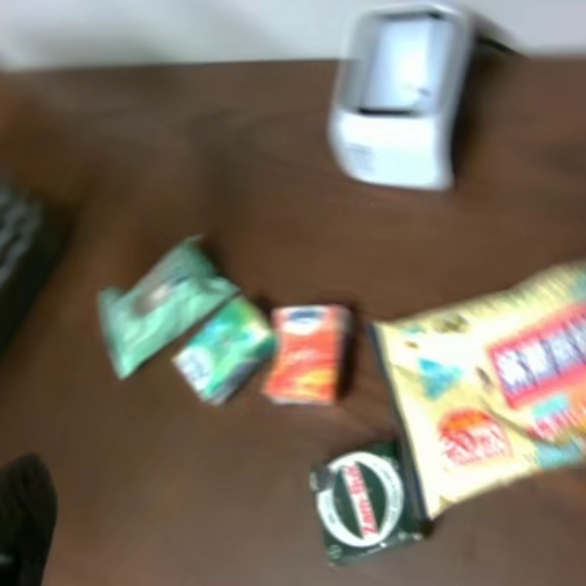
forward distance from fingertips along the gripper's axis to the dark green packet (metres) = 0.161
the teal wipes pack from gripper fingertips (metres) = 0.389
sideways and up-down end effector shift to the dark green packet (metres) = 0.040 right, then 0.190 down
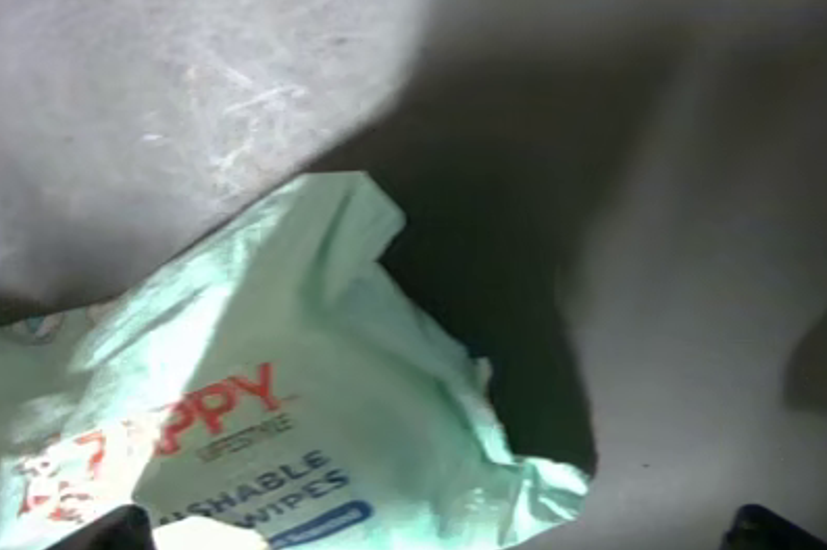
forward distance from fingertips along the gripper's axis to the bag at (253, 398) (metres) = 0.008
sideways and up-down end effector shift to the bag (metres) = 0.024 left, then 0.019 up
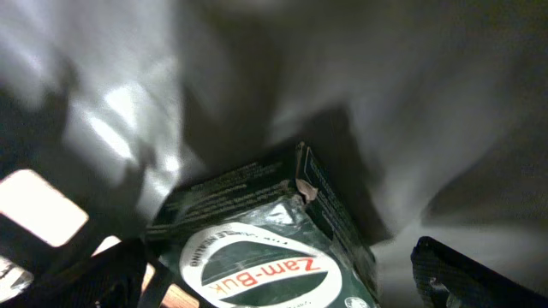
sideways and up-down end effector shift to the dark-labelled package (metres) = 0.006 left, then 0.014 up
